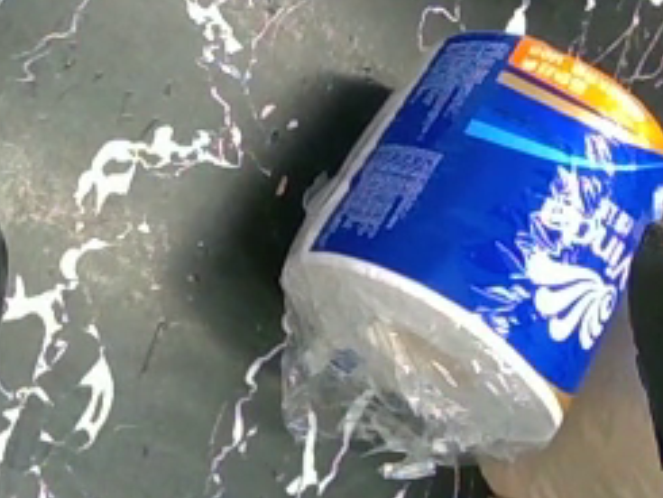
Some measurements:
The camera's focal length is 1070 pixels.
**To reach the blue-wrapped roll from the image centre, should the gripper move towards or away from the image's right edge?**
Towards.

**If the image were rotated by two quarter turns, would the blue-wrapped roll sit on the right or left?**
Left.

